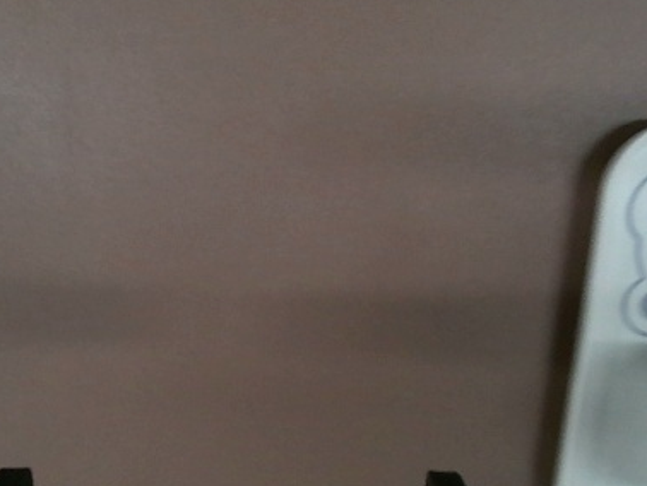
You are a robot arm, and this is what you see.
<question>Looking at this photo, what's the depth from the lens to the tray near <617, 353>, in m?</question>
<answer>The distance from the camera to the tray near <617, 353> is 0.334 metres.</answer>
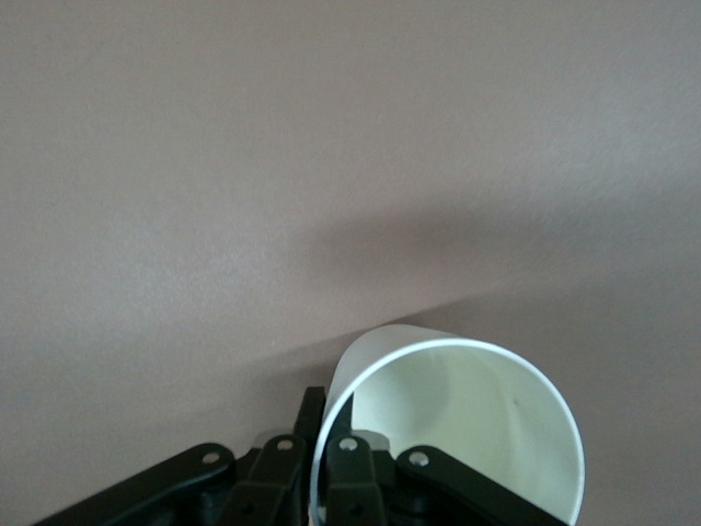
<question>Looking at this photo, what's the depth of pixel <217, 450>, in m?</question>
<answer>The distance from the camera to pixel <217, 450> is 0.113 metres.</answer>
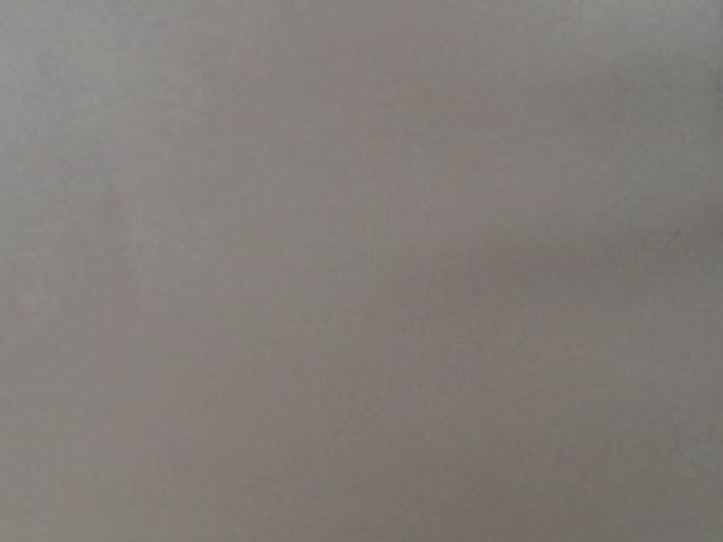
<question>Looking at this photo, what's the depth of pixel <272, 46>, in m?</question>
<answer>The distance from the camera to pixel <272, 46> is 0.552 metres.</answer>
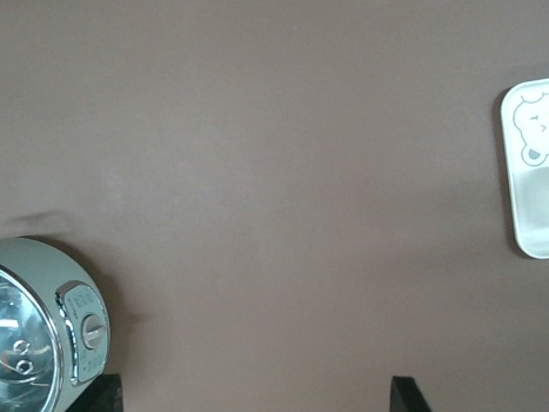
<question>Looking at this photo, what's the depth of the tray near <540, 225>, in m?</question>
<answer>The distance from the camera to the tray near <540, 225> is 0.569 metres.</answer>
